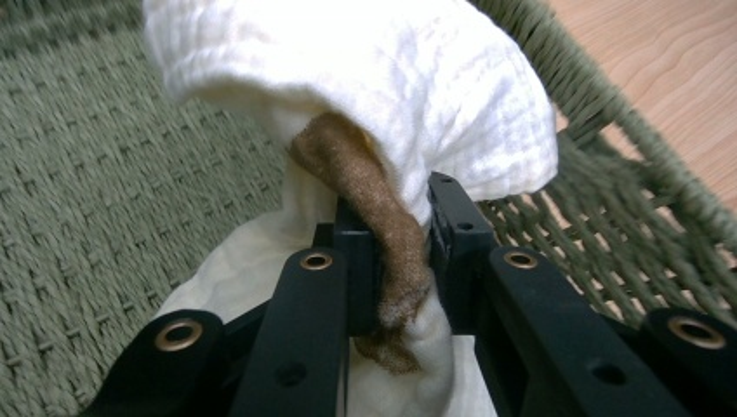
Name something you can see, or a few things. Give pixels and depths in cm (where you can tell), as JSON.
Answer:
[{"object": "basket wall", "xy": [609, 148], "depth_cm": 11.6}, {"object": "brown cloth", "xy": [383, 216], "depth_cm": 8.5}, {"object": "white towel", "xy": [409, 79]}]

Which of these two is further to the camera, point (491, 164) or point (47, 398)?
point (47, 398)

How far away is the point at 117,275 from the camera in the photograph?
16.4 cm

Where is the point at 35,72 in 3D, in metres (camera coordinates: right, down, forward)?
(-0.170, -0.070, 0.191)

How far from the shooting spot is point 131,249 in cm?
16.9

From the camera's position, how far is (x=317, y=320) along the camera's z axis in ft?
0.197

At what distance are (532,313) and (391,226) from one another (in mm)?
35

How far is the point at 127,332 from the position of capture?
157 millimetres

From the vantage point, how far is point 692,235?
0.104m

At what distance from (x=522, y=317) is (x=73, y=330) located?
0.175 metres

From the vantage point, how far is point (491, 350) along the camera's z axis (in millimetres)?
78

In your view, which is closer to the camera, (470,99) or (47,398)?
(470,99)

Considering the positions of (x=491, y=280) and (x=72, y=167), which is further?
(x=72, y=167)

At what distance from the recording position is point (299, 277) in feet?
0.232

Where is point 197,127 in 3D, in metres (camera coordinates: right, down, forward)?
(-0.091, -0.043, 0.199)

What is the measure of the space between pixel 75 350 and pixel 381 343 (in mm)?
138

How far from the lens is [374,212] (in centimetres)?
8.5
